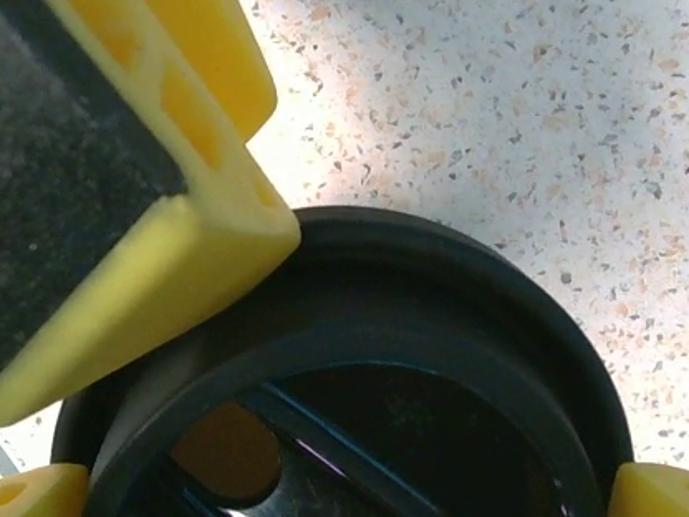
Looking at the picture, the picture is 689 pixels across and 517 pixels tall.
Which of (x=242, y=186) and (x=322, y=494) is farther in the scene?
(x=322, y=494)

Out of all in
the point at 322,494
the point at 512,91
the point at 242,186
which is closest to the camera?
the point at 242,186

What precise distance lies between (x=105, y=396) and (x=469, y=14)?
0.146m

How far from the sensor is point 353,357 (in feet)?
0.254

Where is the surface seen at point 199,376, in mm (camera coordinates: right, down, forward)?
(-17, 14, 76)

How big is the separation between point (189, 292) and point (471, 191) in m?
0.144

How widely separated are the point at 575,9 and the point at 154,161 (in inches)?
6.68

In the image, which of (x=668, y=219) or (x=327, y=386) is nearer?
(x=327, y=386)

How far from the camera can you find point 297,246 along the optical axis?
0.083 m

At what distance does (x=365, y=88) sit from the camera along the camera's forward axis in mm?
191

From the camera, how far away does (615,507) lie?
0.304ft

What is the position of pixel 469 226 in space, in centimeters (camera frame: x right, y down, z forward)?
(3.8, -1.0, 19.8)

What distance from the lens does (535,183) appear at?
7.65 inches

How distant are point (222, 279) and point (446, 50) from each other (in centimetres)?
14.0

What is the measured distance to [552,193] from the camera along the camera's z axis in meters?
0.195

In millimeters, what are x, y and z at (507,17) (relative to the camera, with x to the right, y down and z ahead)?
(47, -69, 184)

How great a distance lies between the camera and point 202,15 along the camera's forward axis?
0.097 meters

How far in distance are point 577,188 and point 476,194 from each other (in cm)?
3.0

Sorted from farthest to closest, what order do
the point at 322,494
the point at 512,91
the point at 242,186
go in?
the point at 512,91 > the point at 322,494 > the point at 242,186

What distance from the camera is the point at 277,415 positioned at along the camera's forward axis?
0.081 meters

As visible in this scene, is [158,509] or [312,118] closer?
[158,509]

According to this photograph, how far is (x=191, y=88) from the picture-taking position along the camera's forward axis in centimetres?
6.1

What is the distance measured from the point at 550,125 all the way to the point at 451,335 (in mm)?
131
